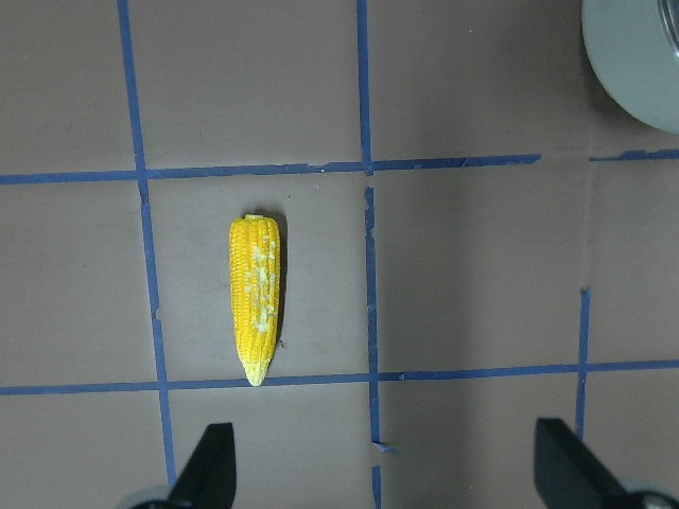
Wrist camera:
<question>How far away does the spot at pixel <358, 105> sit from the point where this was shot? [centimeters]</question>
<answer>I'd say 50.4 cm.</answer>
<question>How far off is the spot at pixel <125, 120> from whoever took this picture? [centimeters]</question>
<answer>Close to 50.4 cm.</answer>
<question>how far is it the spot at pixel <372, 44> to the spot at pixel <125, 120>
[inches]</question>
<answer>Estimated: 10.4 in.</answer>
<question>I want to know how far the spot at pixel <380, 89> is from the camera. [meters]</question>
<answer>Somewhere near 0.501 m.</answer>
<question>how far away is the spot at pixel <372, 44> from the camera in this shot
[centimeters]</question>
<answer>The spot at pixel <372, 44> sits about 49.3 cm away.</answer>
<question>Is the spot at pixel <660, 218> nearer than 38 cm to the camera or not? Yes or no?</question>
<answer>no</answer>
